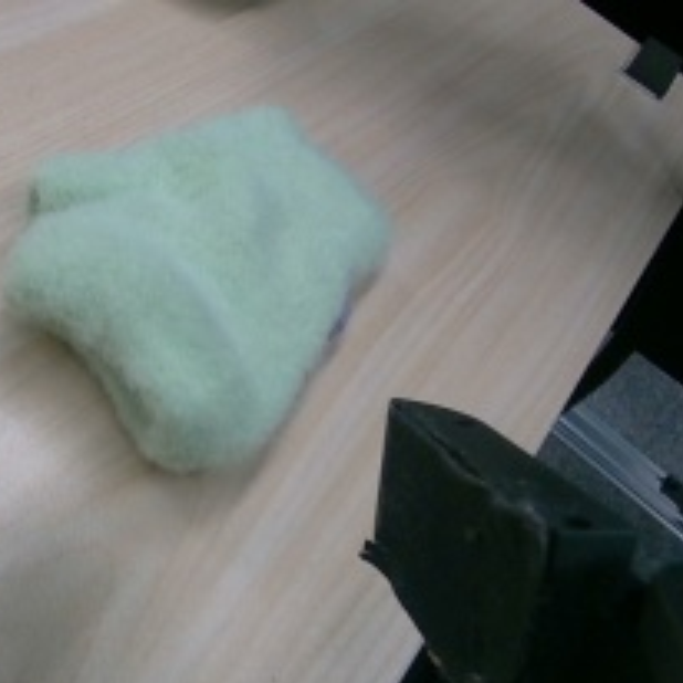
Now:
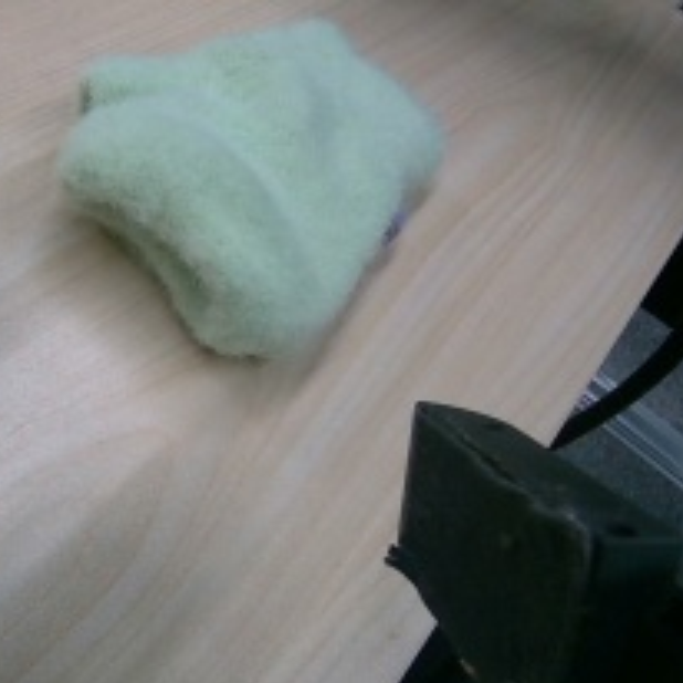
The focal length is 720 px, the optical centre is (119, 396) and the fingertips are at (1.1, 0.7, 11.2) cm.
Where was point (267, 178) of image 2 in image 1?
[211, 292]
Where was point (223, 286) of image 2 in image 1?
[164, 413]
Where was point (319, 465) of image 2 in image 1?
[259, 575]
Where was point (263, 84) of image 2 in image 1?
[211, 183]
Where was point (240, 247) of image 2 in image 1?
[181, 373]
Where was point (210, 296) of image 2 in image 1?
[151, 419]
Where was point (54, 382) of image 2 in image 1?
out of view
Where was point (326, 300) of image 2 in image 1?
[265, 418]
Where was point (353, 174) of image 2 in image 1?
[296, 279]
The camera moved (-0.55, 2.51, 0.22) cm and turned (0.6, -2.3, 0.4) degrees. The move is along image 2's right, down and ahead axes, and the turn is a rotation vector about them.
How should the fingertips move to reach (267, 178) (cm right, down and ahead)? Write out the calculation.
Same point in image 1: (211, 292)
Lens distortion: small
With the camera's turn undone = (211, 292) rotated by (-0.6, 2.3, -0.4) degrees = (240, 298)
Disparity in y = 298 − 178 = 120 px
Pixels from centre = 298 − 396 = -98 px
Depth = (focal length × move down − pixels from centre × move ahead) / disparity = (720 × 2.51 − (-98) × 0.22) / 120 = (1807.2 − (-21.56)) / 120 = 1828.76 / 120 = 15.2 cm
Right of the camera = (x − centre x) × depth / focal length = (267 − 119) × 15.2 / 720 = 3.1 cm
Down from the camera = (y − centre y) × depth / focal length = (178 − 396) × 15.2 / 720 = -4.6 cm
Offset = (right, down, depth) − fingertips = (3.1, -4.6, 15.2) − (1.1, 0.7, 11.2) = (2.0, -5.3, 4.0) cm
Between the fingers? no
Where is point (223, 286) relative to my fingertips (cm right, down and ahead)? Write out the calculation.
Same point in image 1: (164, 413)
Lens distortion: small
With the camera's turn undone = (164, 413) rotated by (-0.6, 2.3, -0.4) degrees = (193, 420)
Disparity in y = 420 − 286 = 134 px
Pixels from centre = 420 − 396 = 24 px
Depth = (focal length × move down − pixels from centre × move ahead) / disparity = (720 × 2.51 − 24 × 0.22) / 134 = (1807.2 − 5.28) / 134 = 1801.92 / 134 = 13.4 cm
Right of the camera = (x − centre x) × depth / focal length = (223 − 119) × 13.4 / 720 = 1.9 cm
Down from the camera = (y − centre y) × depth / focal length = (286 − 396) × 13.4 / 720 = -2.0 cm
Offset = (right, down, depth) − fingertips = (1.9, -2.0, 13.4) − (1.1, 0.7, 11.2) = (0.8, -2.7, 2.2) cm
Between the fingers? no
